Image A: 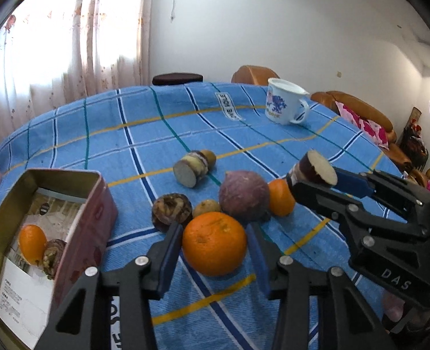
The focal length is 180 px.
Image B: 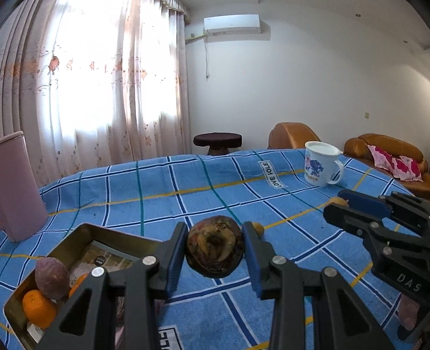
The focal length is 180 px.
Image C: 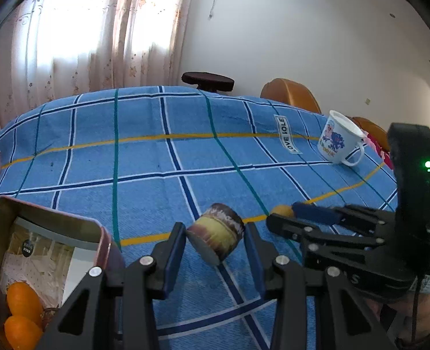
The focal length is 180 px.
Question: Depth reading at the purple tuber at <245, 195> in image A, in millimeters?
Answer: 142

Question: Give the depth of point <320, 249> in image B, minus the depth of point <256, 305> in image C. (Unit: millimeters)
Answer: 93

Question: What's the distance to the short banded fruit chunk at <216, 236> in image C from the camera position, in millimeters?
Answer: 102

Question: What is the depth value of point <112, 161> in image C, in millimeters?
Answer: 198

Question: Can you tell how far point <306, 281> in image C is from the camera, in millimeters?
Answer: 62

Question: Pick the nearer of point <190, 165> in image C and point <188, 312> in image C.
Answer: point <188, 312> in image C

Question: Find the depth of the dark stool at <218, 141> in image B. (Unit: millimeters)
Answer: 2035

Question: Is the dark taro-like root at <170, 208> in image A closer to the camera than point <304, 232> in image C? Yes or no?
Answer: No

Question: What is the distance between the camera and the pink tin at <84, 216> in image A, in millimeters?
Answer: 103

